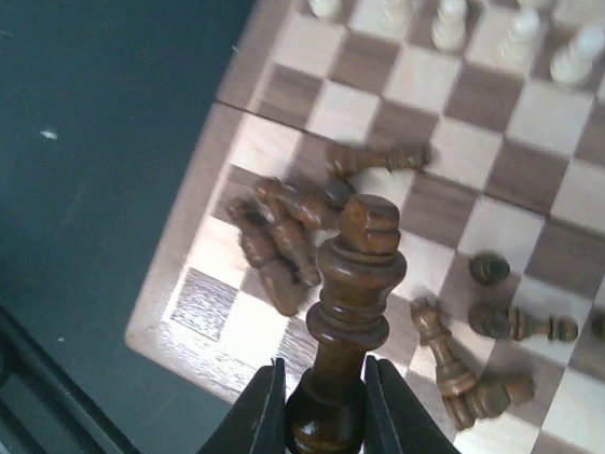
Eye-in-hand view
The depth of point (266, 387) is 3.0 inches.
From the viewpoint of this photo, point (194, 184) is 9.1 inches away.
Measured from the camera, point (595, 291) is 7.0 inches away.
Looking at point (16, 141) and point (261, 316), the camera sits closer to point (261, 316).
